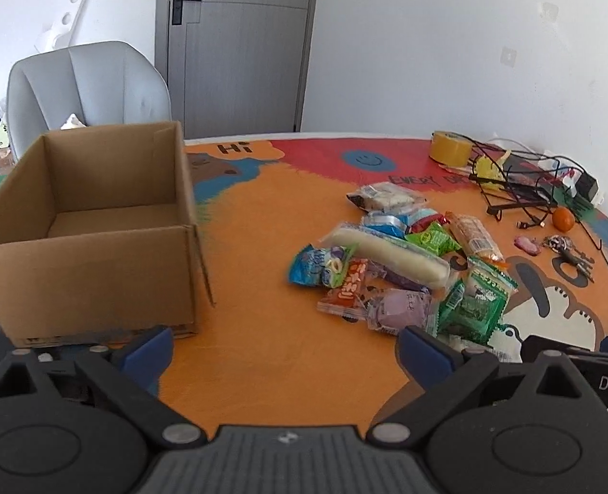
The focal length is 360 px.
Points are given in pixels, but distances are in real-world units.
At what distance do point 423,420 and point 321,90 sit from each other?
6.412 ft

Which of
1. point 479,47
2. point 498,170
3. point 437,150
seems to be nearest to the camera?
point 498,170

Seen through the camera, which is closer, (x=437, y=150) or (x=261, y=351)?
(x=261, y=351)

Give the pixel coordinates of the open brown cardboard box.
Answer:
[90, 229]

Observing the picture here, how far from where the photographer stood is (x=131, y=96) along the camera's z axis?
825 millimetres

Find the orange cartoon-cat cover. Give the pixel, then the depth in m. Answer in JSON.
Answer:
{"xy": [272, 191], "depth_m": 0.442}

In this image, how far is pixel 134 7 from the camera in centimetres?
132.8

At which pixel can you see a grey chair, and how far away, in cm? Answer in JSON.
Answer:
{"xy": [87, 90], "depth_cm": 74.3}

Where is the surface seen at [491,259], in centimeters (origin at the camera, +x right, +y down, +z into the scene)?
(20.4, 1.4, 35.1)

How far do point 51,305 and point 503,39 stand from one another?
1136 mm

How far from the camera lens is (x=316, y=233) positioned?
0.38 m

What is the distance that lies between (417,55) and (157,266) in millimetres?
1268

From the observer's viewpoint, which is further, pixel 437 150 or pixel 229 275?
pixel 437 150

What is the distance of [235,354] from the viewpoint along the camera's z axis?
24.2 centimetres

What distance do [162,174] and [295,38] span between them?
1.81m

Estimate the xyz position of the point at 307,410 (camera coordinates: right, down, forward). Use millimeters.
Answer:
(3, 105, 213)

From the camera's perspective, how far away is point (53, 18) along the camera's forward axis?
1143 millimetres

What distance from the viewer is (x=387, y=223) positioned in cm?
36.2

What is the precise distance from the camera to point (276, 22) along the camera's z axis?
66.28 inches

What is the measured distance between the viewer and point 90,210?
344mm
